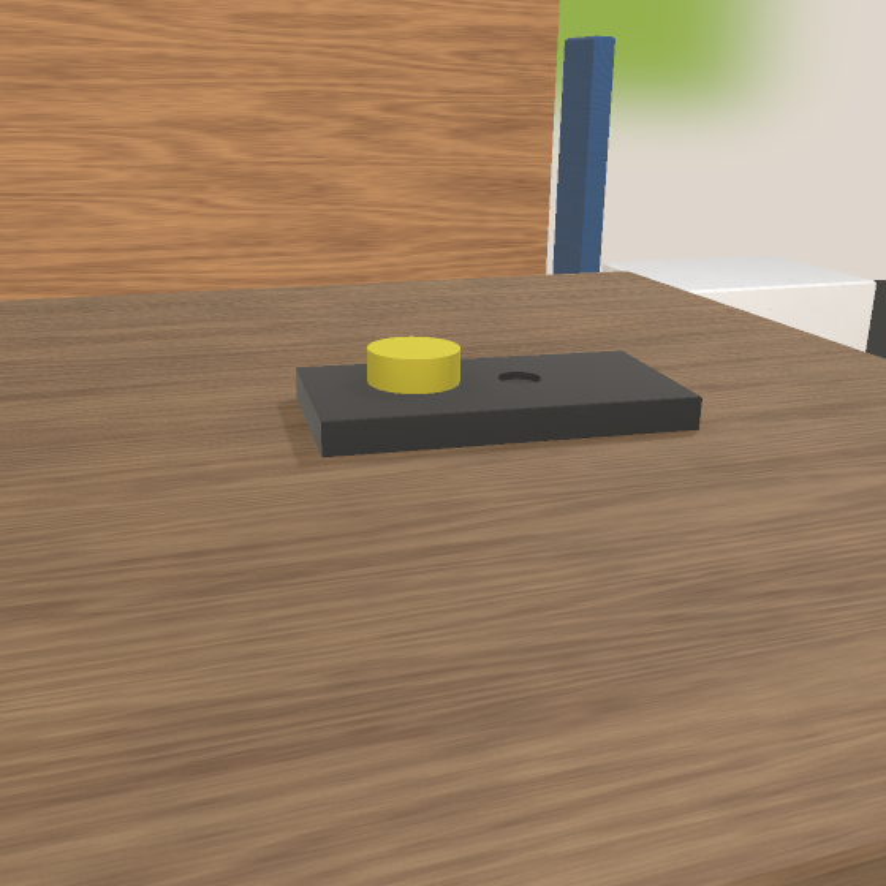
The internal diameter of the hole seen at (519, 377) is 2.1 centimeters.
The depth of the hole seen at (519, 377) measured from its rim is 0.4 centimeters.
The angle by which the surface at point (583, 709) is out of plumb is 90 degrees.
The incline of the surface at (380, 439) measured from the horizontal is 90 degrees.
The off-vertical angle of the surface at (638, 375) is 90 degrees.
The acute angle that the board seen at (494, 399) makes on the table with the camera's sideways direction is 15 degrees.
